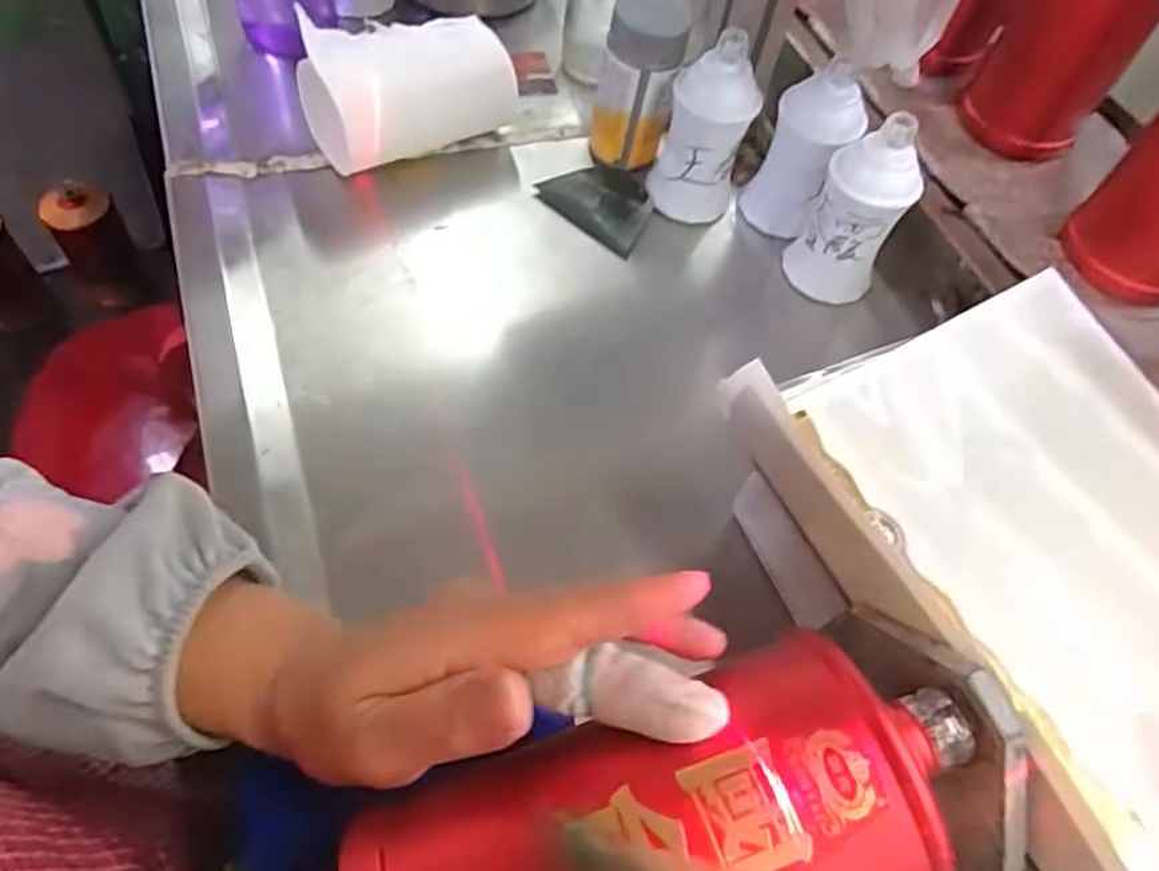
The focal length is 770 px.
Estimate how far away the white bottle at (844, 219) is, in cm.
48.5
